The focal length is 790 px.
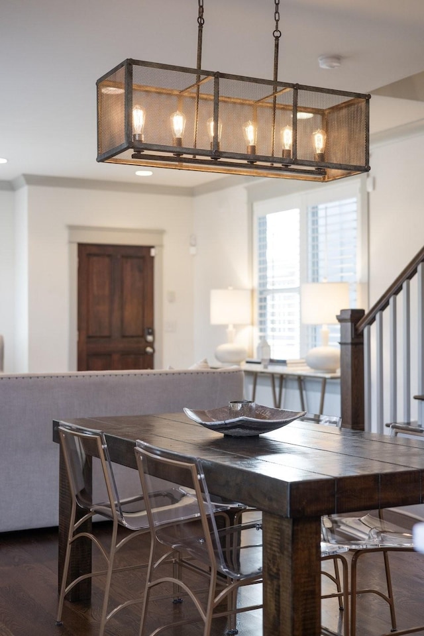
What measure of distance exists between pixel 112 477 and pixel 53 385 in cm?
163

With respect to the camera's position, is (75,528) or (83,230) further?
(83,230)

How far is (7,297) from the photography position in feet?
29.8

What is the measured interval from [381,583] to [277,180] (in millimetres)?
5106

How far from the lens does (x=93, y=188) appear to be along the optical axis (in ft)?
29.7

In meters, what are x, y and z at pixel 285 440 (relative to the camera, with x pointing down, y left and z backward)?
(0.45, -0.27, -2.90)

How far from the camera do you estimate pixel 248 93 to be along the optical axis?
345cm

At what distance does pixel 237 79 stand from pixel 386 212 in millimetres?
3399

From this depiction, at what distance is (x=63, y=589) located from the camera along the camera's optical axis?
3.22 m

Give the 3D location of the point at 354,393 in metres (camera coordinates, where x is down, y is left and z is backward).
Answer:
(0.48, -0.90, -4.99)

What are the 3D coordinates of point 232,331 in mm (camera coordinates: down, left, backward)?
(140, -209, -8156)

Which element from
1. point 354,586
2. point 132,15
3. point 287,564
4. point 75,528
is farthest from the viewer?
point 132,15

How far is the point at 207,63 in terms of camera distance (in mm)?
4973

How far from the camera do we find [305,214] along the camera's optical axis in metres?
7.59

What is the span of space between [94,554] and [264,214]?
4913 millimetres

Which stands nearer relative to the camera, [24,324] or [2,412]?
[2,412]

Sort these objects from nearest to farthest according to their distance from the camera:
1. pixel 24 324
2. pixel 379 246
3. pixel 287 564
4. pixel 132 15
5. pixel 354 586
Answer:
pixel 287 564 → pixel 354 586 → pixel 132 15 → pixel 379 246 → pixel 24 324

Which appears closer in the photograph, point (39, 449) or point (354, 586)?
point (354, 586)

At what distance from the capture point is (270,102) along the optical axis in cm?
351

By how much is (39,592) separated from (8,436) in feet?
3.52

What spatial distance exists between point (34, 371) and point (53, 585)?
5.28 meters

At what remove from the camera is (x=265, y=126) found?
3.50 meters

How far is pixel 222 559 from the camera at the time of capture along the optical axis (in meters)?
2.42
